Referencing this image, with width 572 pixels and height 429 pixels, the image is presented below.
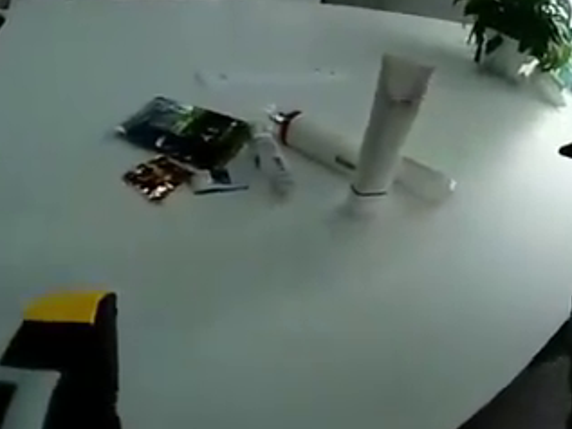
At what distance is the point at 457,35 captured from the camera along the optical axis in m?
1.251

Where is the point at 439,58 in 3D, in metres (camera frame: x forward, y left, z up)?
(0.940, -0.428, 0.431)

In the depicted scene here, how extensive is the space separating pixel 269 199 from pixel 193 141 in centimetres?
13.0

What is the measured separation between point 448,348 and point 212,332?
0.655 feet

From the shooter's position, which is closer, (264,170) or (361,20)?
(264,170)

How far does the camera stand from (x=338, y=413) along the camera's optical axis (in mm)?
257

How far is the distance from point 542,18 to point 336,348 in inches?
40.67

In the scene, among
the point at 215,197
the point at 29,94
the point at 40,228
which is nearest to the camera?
the point at 40,228

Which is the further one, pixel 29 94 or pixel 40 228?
pixel 29 94

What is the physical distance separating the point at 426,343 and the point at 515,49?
36.97 inches

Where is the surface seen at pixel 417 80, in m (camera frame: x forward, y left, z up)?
(0.314, -0.119, 0.120)

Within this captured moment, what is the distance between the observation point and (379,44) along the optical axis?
0.934 meters

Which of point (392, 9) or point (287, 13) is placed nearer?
point (287, 13)

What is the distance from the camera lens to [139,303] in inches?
11.79

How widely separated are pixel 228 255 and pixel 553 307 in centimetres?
35.0

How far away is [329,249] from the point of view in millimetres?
378

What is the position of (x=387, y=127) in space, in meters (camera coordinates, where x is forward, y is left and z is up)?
(0.343, -0.095, 0.082)

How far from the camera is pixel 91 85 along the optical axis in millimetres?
527

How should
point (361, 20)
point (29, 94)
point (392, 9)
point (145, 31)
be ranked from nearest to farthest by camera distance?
point (29, 94)
point (145, 31)
point (361, 20)
point (392, 9)

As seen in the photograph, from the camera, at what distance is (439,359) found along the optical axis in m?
0.296

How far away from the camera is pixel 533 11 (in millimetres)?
778

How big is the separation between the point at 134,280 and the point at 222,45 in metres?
0.571

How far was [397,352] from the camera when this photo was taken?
0.301m
